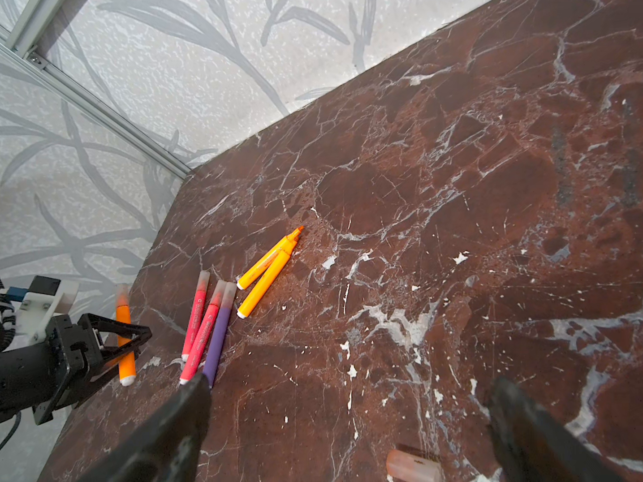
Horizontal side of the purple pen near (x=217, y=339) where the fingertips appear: right
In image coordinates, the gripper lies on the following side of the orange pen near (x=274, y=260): right.
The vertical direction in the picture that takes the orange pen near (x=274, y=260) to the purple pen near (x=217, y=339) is down.
